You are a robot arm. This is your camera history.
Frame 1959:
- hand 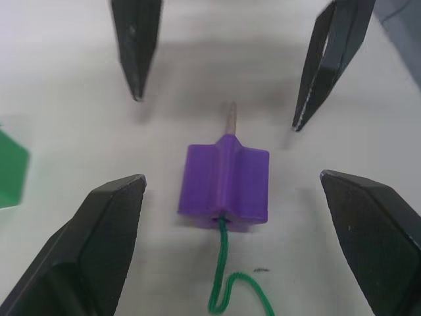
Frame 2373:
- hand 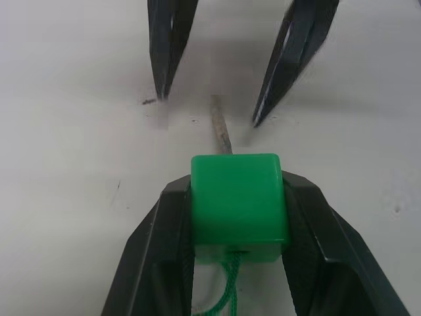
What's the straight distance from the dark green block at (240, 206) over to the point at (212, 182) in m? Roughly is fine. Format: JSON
{"answer_m": 0.01}
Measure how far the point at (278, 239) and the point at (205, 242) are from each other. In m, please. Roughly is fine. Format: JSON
{"answer_m": 0.02}
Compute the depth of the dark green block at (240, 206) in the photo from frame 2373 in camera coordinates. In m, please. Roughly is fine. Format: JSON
{"answer_m": 0.08}
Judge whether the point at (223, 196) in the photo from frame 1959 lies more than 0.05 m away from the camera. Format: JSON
{"answer": true}
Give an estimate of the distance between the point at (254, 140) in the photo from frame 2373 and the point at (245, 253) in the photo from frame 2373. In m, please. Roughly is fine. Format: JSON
{"answer_m": 0.05}
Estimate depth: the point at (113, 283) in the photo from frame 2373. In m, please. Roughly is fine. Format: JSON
{"answer_m": 0.06}
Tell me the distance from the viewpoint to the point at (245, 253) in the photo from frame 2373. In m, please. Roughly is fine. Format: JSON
{"answer_m": 0.08}
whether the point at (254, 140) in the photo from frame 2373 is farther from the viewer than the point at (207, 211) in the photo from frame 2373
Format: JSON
{"answer": true}
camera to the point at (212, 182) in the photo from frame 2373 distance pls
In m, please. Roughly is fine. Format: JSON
{"answer_m": 0.08}
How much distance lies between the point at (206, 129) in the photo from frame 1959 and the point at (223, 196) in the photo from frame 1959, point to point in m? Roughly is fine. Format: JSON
{"answer_m": 0.05}
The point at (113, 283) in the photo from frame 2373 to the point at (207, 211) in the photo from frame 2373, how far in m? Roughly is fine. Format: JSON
{"answer_m": 0.03}
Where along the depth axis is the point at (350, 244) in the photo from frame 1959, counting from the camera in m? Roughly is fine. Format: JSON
{"answer_m": 0.08}
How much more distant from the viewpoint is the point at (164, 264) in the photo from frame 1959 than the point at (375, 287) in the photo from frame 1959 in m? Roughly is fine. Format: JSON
{"answer_m": 0.03}
